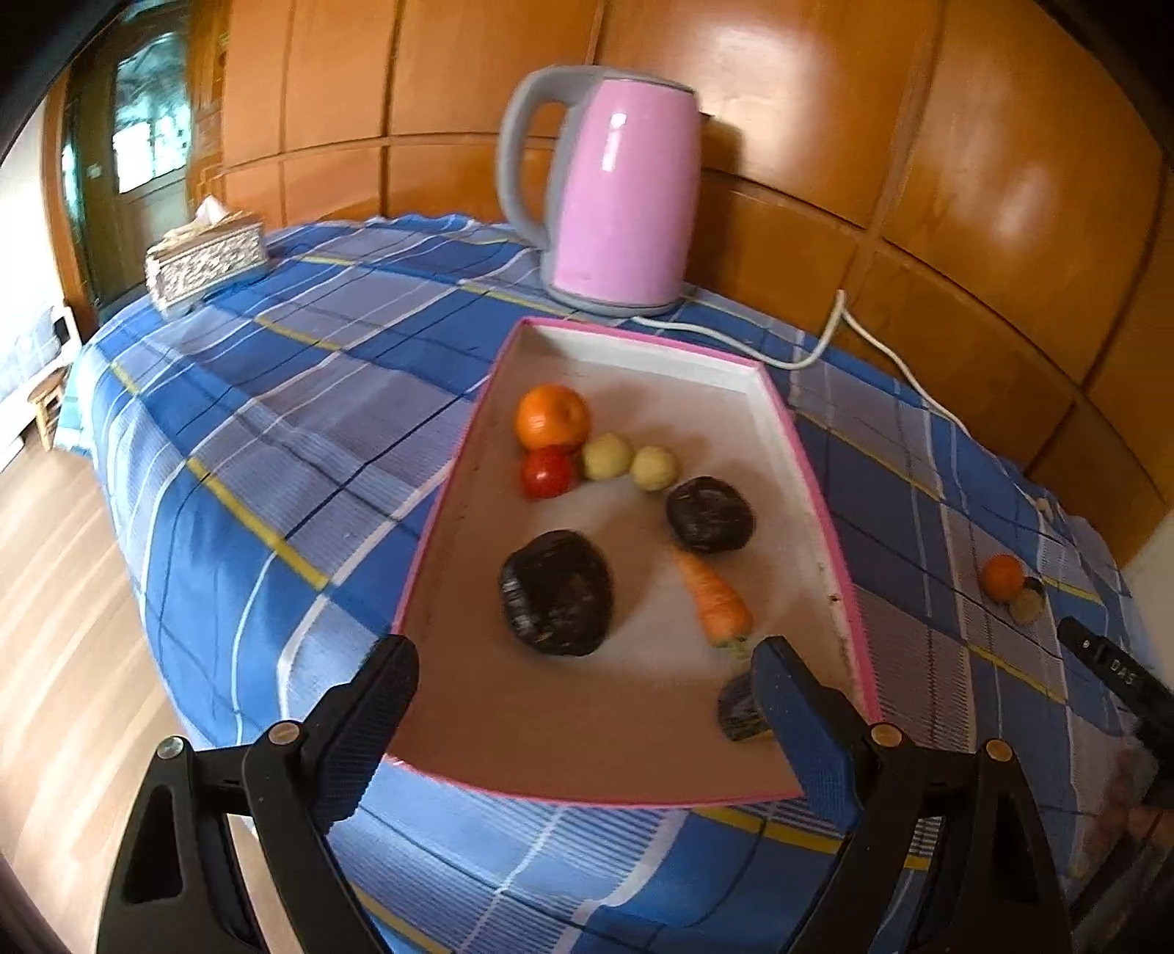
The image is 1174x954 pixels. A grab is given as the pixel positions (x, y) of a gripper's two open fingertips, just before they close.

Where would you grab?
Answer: [[474, 595], [635, 624]]

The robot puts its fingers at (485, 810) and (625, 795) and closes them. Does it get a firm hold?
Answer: No

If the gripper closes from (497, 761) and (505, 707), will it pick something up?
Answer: No

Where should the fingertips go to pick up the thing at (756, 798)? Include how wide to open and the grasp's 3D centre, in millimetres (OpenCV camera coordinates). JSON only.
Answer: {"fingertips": [[602, 842], [607, 772]], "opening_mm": 26, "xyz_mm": [7, 101, 130]}

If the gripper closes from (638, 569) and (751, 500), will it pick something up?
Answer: Yes

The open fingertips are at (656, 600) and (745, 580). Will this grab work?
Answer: Yes

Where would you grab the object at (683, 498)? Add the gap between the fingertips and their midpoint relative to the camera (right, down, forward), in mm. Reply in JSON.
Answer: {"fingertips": [[638, 538], [765, 530]], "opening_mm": 73, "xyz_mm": [62, 11, 221]}

